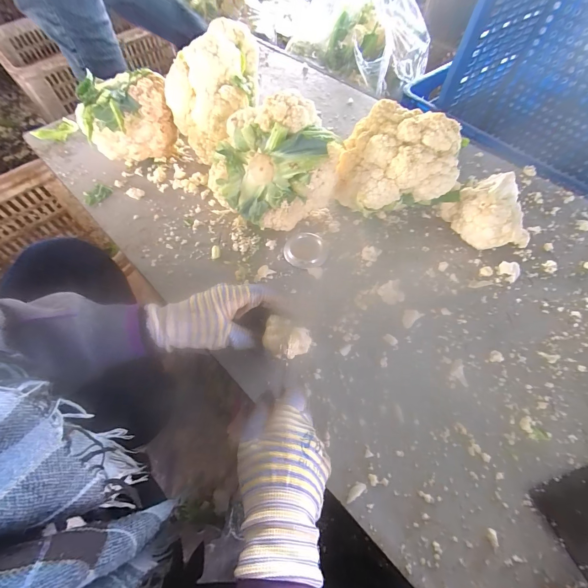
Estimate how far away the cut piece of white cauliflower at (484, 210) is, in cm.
41.5
